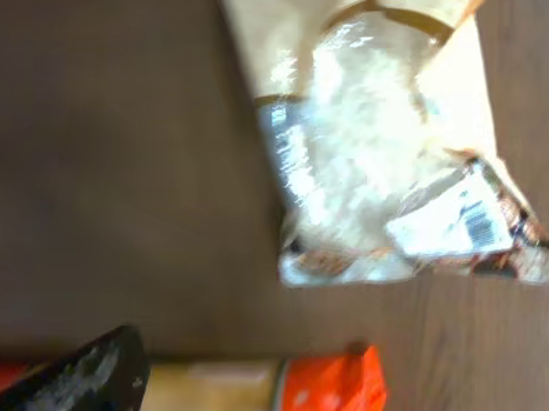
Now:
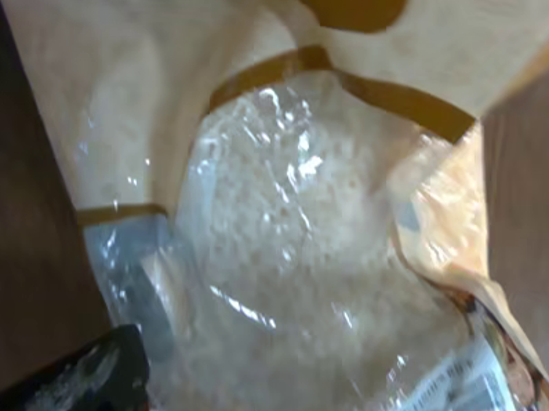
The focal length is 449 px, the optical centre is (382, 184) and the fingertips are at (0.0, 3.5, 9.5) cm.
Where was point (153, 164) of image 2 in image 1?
[296, 73]
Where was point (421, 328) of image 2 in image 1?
[443, 169]
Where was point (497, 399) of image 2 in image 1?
[489, 213]
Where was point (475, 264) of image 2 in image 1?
[486, 147]
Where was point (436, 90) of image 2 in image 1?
[428, 11]
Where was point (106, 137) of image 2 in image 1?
[273, 60]
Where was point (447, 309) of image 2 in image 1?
[459, 160]
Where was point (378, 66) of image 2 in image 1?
[397, 1]
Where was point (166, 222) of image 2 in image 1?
[303, 104]
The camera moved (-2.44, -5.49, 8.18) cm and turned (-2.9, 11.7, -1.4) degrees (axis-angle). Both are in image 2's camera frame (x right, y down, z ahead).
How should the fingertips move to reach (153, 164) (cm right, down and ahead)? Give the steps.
In image 1: (296, 73)
Lens distortion: small
Without the rotation = (296, 73) rotated by (2.9, -11.7, 1.4) degrees = (197, 37)
Disparity in y = 37 − 164 = -127 px
Pixels from centre = 37 − 184 = -147 px
Depth = (focal length × move down − pixels from centre × move ahead) ÷ disparity = (449 × (-5.49) − (-147) × 8.18) ÷ (-127) = (-2465.01 − (-1202.46)) ÷ (-127) = -1262.55 ÷ (-127) = 9.9 cm
Right of the camera = (x − centre x) × depth ÷ focal length = (153 − 382) × 9.9 ÷ 449 = -5.0 cm
Down from the camera = (y − centre y) × depth ÷ focal length = (164 − 184) × 9.9 ÷ 449 = -0.4 cm
From the fingertips = (right, down, depth) − fingertips = (-5.0, -0.4, 9.9) − (0.0, 3.5, 9.5) = (-5.0, -3.9, 0.4) cm
Would closing now pinch that exact spot? no
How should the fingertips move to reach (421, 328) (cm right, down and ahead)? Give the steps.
In image 1: (443, 169)
Lens distortion: small
Without the rotation = (443, 169) rotated by (2.9, -11.7, 1.4) degrees = (352, 147)
Disparity in y = 147 − 328 = -181 px
Pixels from centre = 147 − 184 = -37 px
Depth = (focal length × move down − pixels from centre × move ahead) ÷ disparity = (449 × (-5.49) − (-37) × 8.18) ÷ (-181) = (-2465.01 − (-302.66)) ÷ (-181) = -2162.35 ÷ (-181) = 11.9 cm
Right of the camera = (x − centre x) × depth ÷ focal length = (421 − 382) × 11.9 ÷ 449 = 1.0 cm
Down from the camera = (y − centre y) × depth ÷ focal length = (328 − 184) × 11.9 ÷ 449 = 3.8 cm
From the fingertips = (right, down, depth) − fingertips = (1.0, 3.8, 11.9) − (0.0, 3.5, 9.5) = (1.0, 0.3, 2.4) cm
Would closing now pinch that exact spot? no
